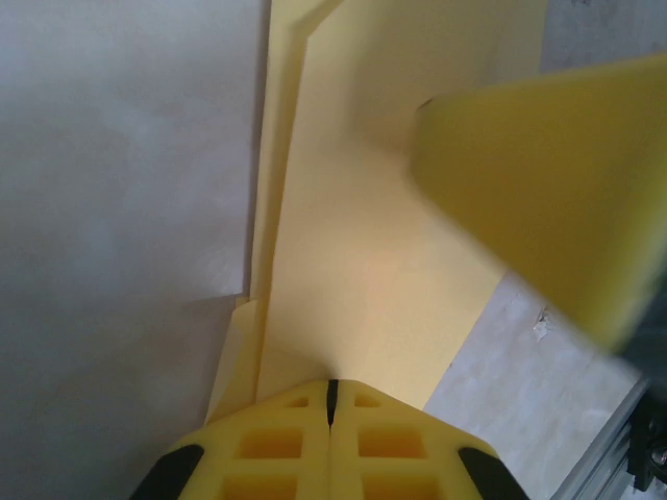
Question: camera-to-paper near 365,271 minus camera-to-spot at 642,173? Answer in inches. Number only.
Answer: 2.0

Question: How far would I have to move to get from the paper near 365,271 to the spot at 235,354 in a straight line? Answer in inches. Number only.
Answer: 1.3

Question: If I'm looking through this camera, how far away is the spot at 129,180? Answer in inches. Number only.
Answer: 2.5

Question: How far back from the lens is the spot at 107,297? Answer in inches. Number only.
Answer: 2.5

